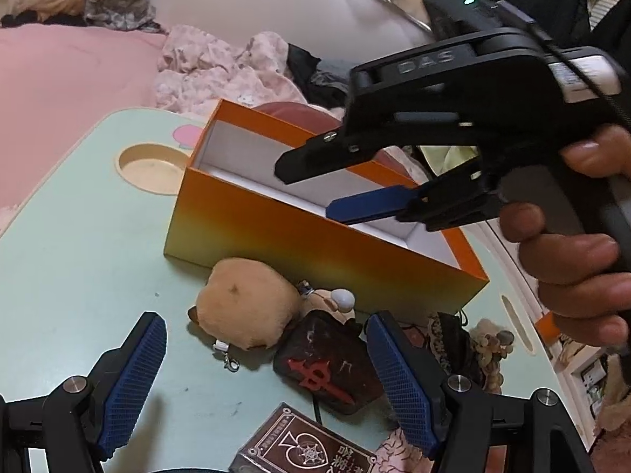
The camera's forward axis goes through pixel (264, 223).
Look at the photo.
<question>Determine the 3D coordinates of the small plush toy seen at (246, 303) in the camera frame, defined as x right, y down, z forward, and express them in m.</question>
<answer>(-0.010, 0.038, 0.167)</answer>
